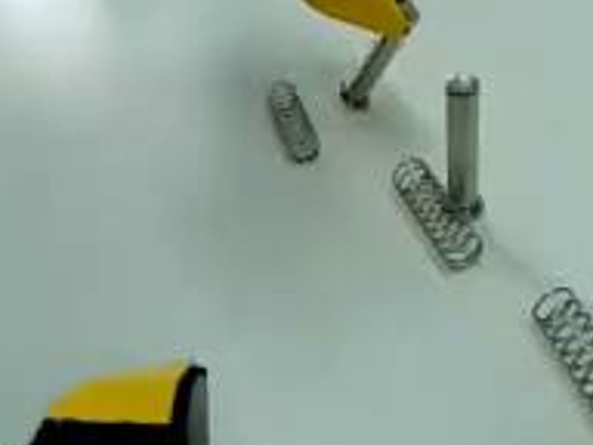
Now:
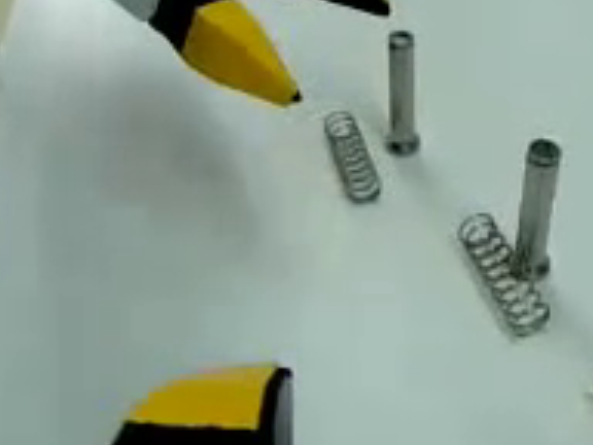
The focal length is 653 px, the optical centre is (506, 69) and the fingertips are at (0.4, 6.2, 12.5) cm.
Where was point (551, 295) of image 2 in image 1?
[484, 230]
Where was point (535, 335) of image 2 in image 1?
[470, 268]
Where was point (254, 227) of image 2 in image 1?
[202, 193]
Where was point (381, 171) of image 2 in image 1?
[319, 133]
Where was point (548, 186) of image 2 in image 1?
[472, 121]
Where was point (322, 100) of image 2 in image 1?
[268, 72]
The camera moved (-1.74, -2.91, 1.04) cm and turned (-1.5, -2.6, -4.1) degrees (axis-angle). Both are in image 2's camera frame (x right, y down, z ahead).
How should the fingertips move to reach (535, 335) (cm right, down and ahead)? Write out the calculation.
Same point in image 1: (470, 268)
Lens distortion: too large to triangulate
Depth by eye ~ 21.5 cm
Right of the camera ~ 1.0 cm
Down from the camera ~ 9.3 cm
From the fingertips = (right, down, depth) - fingertips = (1.0, 9.3, 21.5) - (0.4, 6.2, 12.5) = (0.6, 3.1, 9.0) cm
Between the fingers? no
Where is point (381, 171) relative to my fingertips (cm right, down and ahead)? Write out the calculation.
Same point in image 1: (319, 133)
Lens distortion: small
Without the rotation = (319, 133) rotated by (1.5, 2.6, 4.1) degrees = (348, 103)
Shift in y = 103 - 171 = -68 px
Pixels from centre = 103 - 69 = 34 px
Depth = (focal length * move down - pixels from centre * move ahead) / shift = (653 * (-2.91) - 34 * 1.04) / (-68) = (-1900.23 - 35.36) / (-68) = -1935.59 / (-68) = 28.5 cm
Right of the camera ~ -5.6 cm
Down from the camera ~ 4.6 cm
From the fingertips = (right, down, depth) - fingertips = (-5.6, 4.6, 28.5) - (0.4, 6.2, 12.5) = (-6.0, -1.6, 16.0) cm
Between the fingers? no
